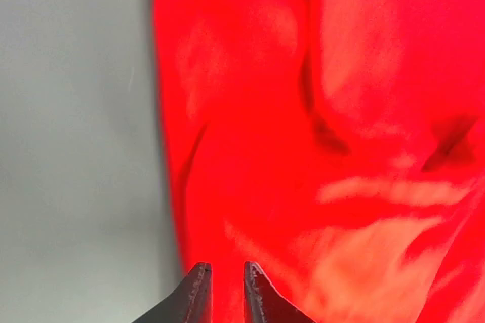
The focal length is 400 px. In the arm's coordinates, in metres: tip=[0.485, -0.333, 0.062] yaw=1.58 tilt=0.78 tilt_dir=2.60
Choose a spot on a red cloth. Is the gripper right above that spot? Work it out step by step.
Red cloth: pixel (340, 130)
Spot straight below the gripper: (199, 253)
Offset right in the picture: about 0.066 m
Offset up in the picture: about 0.052 m
Picture right, in the arm's axes = (cos(yaw), sin(yaw)) = (cos(1.58), sin(1.58)) = (-0.009, 1.000)
Picture up, in the arm's axes = (-sin(yaw), cos(yaw)) = (-1.000, -0.009)
Move = offset right * picture right + offset up * picture up = 0.066 * (-0.009, 1.000) + 0.052 * (-1.000, -0.009) = (-0.053, 0.066) m
Target = tip + move = (0.485, -0.333) + (-0.053, 0.066) = (0.432, -0.267) m
Distance to move = sqrt((-0.053)^2 + 0.066^2) = 0.085 m
Lined up (within 0.02 m)? 0.085 >= 0.02, so no
